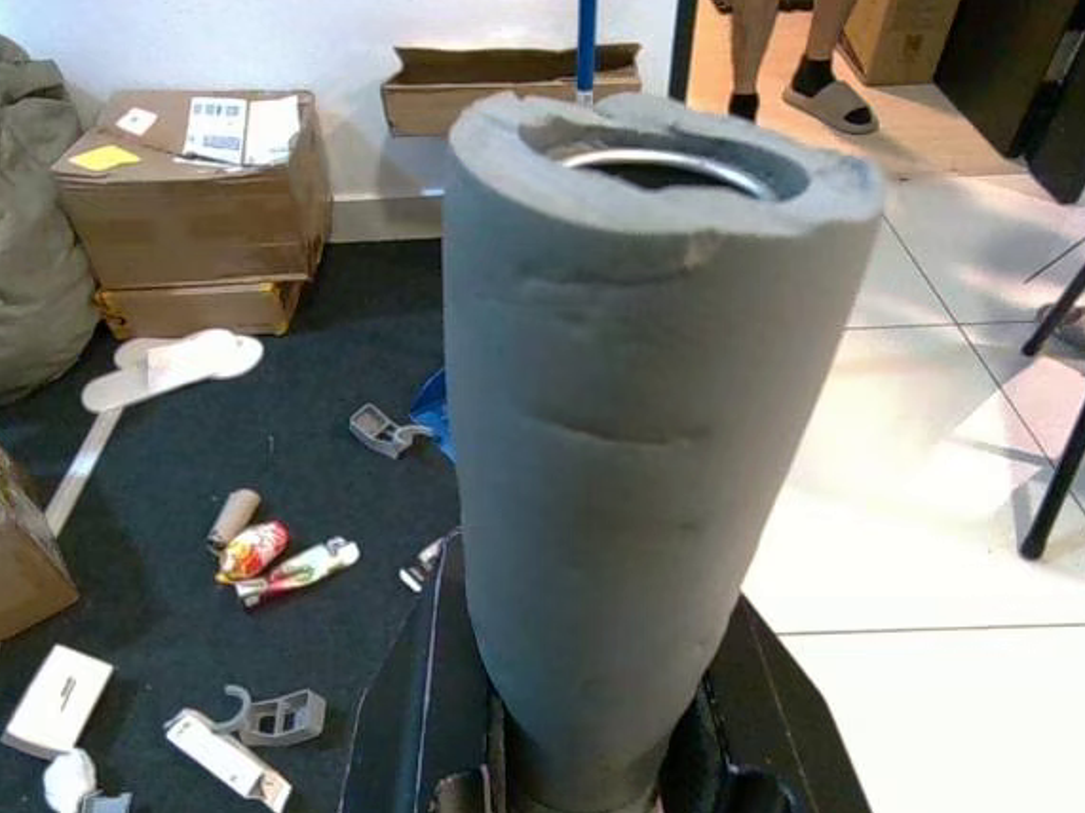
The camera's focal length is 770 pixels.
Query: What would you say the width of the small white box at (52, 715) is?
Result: 7.2 centimetres
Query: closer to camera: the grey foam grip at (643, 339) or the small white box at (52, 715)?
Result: The grey foam grip
